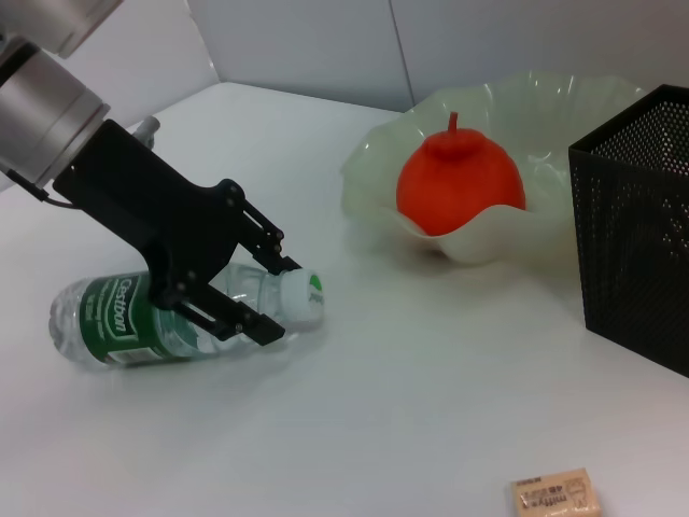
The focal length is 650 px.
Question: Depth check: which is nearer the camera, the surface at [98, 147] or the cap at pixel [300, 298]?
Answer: The surface at [98, 147].

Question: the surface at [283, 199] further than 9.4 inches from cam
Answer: Yep.

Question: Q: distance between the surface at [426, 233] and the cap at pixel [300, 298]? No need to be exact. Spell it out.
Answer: Four inches.

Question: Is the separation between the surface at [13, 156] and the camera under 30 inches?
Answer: Yep.

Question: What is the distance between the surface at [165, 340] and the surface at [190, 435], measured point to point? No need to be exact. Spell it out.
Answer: Two inches.

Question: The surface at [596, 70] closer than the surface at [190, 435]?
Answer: Nope.

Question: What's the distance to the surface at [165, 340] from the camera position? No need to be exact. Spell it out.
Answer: Fifteen inches.

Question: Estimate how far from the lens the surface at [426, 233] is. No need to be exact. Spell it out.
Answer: Seventeen inches.

